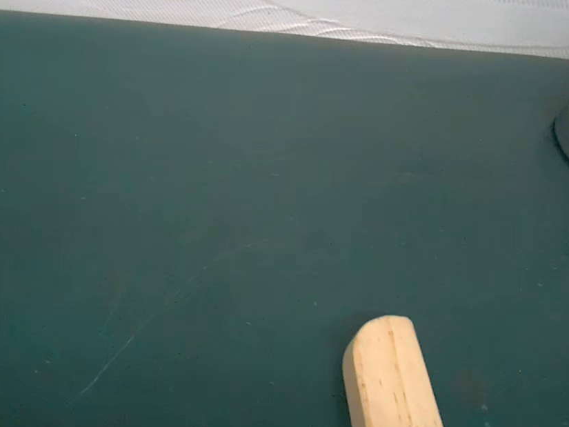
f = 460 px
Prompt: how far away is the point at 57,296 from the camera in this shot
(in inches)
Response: 7.4 in

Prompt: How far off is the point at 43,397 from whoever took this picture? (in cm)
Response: 15.7 cm

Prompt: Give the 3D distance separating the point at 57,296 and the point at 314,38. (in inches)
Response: 11.9 in

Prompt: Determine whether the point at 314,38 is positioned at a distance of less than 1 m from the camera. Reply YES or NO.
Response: YES

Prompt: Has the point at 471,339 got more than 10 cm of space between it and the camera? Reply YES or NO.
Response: YES

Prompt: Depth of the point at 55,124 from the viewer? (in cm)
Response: 26.5 cm

